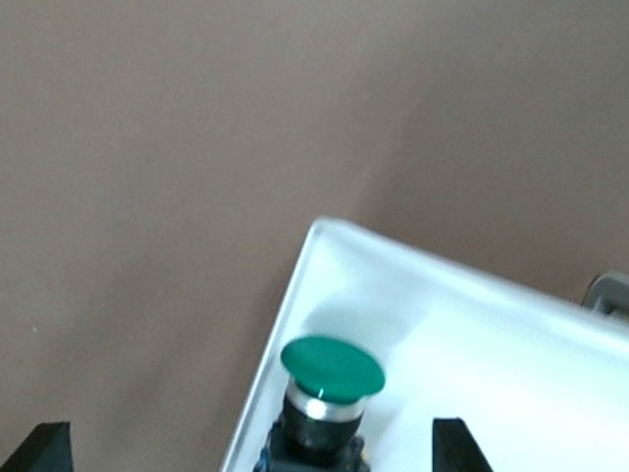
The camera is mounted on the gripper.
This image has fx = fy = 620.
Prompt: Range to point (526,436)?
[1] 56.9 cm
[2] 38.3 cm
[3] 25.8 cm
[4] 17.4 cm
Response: [3]

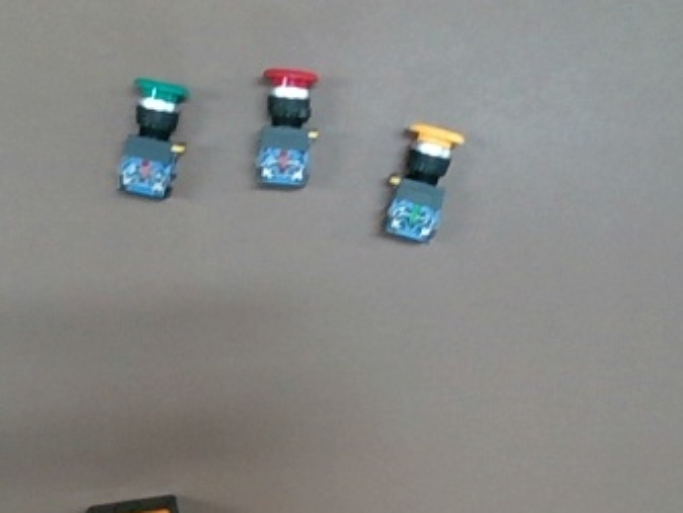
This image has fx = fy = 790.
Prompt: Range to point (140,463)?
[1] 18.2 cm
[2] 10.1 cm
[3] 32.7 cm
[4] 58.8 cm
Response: [4]

